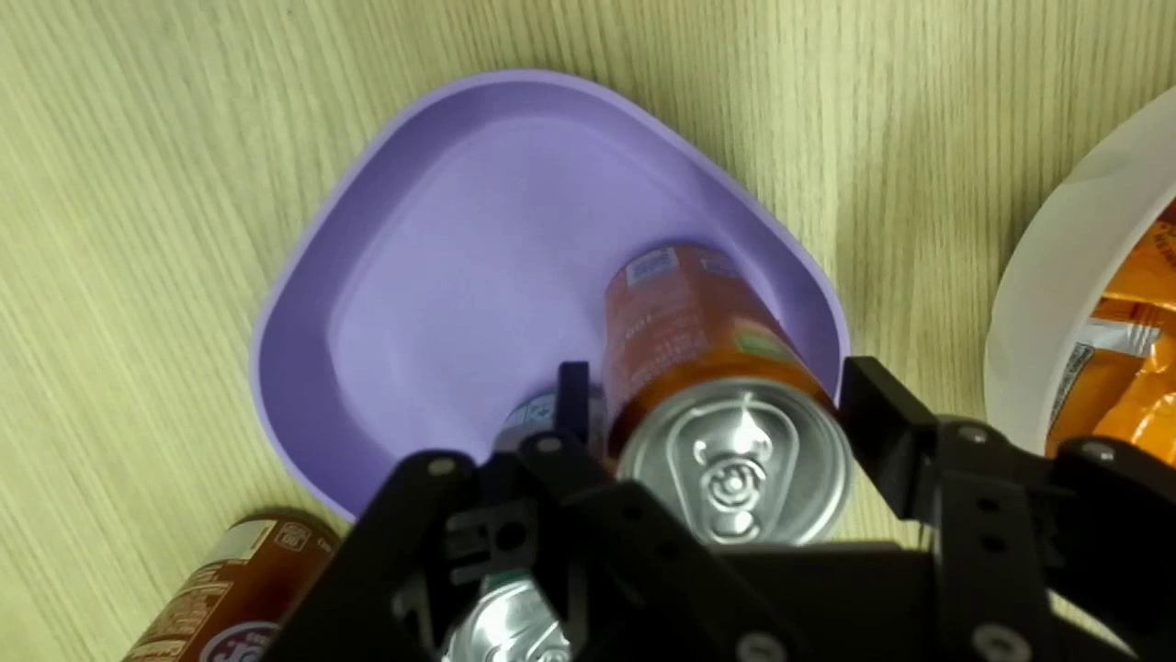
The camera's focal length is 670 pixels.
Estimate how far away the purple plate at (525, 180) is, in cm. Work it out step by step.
Actual size ≈ 17.2 cm
Edge pixels: (253, 340), (760, 206)
Apparent size = √((760 - 253)² + (340 - 206)²) = 524 px
Depth = focal length × actual size / apparent size = 670 × 17.2 / 524 = 22.0 cm
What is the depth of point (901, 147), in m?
0.23
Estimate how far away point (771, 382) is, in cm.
14.4
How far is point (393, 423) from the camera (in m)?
0.27
